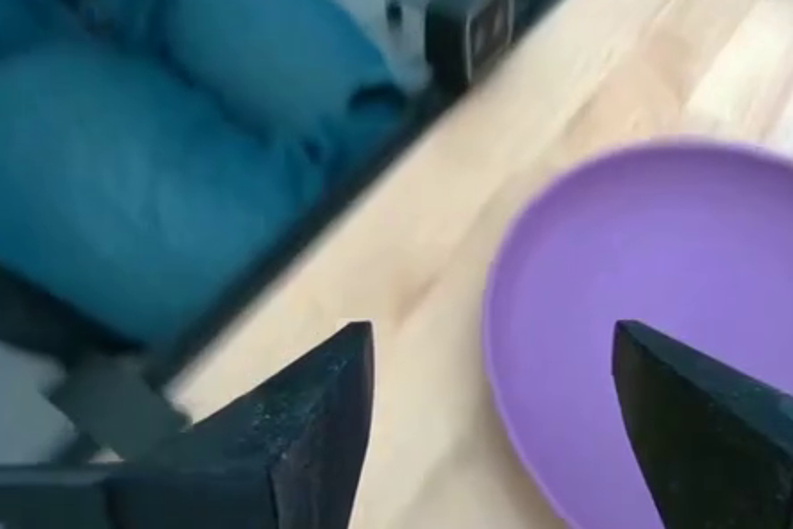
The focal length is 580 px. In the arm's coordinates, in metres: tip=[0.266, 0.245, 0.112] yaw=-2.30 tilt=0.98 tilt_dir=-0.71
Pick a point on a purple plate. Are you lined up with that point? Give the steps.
Purple plate: pixel (693, 238)
Going straight down, the gripper lands at: (478, 497)
Offset right in the image ≈ 0.102 m
Offset up in the image ≈ 0.108 m
Image right, in the arm's axes = (cos(yaw), sin(yaw)) = (cos(-2.30), sin(-2.30)) = (-0.666, -0.746)
Image up, in the arm's axes = (-sin(yaw), cos(yaw)) = (0.746, -0.666)
Move = offset right × image right + offset up × image up = 0.102 × (-0.666, -0.746) + 0.108 × (0.746, -0.666) = (0.013, -0.148) m
Target = tip + move = (0.266, 0.245) + (0.013, -0.148) = (0.279, 0.097) m
Distance to move = √(0.013² + (-0.148)²) = 0.149 m
Lined up (within 0.02 m)? 0.149 ≥ 0.02, so no
